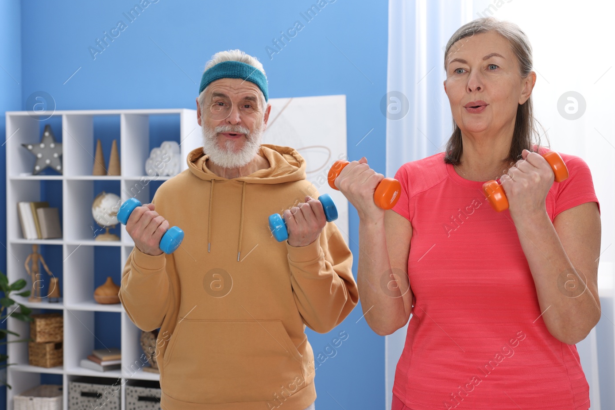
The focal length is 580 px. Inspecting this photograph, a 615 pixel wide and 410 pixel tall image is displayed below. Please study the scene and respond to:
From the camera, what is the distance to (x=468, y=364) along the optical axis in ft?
3.64

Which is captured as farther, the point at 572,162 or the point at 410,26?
the point at 410,26

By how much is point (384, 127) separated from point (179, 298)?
181 centimetres

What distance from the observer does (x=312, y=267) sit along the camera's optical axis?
1345mm

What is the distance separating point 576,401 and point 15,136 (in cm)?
315

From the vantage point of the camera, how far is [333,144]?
304 centimetres

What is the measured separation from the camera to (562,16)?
252 cm

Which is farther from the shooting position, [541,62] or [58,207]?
[58,207]

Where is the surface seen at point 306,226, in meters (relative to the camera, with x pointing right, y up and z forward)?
(0.00, -0.05, 1.30)

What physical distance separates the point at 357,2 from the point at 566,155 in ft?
6.73

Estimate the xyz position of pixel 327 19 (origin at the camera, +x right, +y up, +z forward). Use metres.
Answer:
(0.11, 0.99, 3.04)

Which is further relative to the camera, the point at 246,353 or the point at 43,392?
the point at 43,392

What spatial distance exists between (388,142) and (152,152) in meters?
1.26

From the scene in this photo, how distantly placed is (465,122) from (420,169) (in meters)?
0.15

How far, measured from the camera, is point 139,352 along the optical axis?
317 centimetres

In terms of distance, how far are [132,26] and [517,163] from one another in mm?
2822

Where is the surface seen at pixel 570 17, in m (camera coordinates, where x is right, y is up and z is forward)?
(1.15, 0.82, 2.51)

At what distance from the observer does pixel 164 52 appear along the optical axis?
3.30 m

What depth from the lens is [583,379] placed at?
44.4 inches

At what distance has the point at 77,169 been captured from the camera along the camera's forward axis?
323 centimetres

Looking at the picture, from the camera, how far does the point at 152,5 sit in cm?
331

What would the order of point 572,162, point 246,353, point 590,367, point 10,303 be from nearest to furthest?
point 572,162 → point 246,353 → point 590,367 → point 10,303

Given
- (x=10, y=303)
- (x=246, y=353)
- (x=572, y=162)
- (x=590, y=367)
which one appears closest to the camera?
(x=572, y=162)
